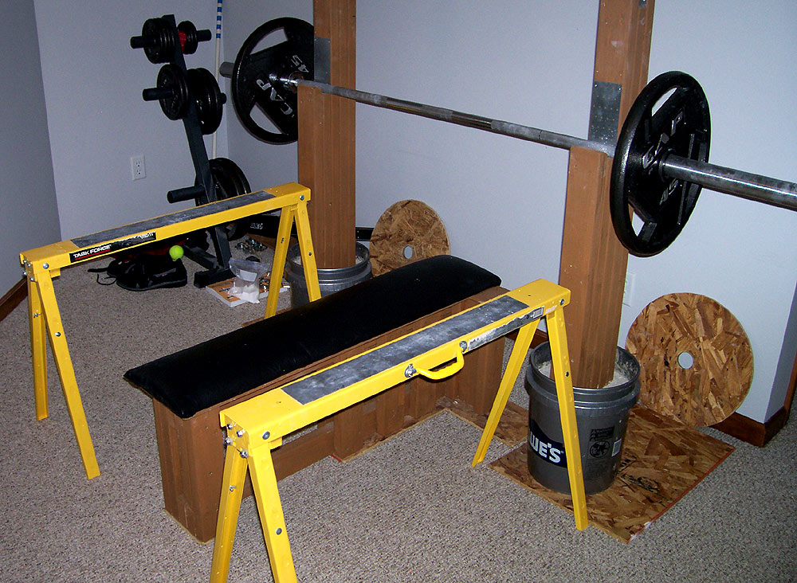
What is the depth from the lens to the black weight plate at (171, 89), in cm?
364.1
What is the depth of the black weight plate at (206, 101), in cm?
377.1
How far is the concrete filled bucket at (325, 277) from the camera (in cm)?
319.1
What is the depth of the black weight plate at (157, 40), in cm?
359.8
